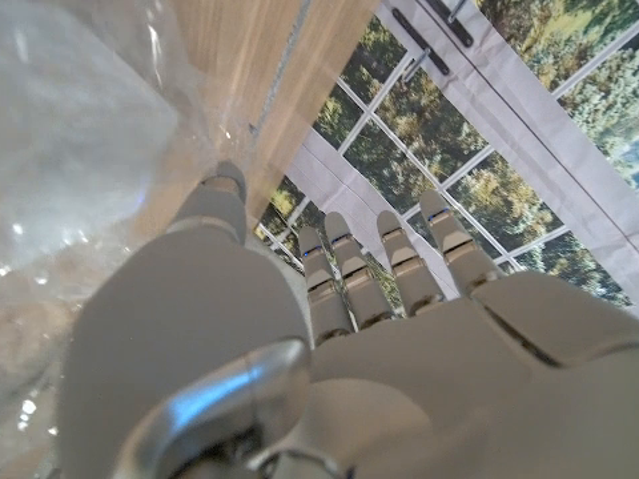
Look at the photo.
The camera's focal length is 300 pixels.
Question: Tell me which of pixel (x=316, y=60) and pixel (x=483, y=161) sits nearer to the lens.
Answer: pixel (x=316, y=60)

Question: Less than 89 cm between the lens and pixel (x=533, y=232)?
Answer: Yep

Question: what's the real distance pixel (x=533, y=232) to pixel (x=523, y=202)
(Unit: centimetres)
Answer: 6.4

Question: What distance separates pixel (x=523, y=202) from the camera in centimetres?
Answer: 51.6

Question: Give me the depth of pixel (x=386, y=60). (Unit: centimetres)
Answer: 50.3

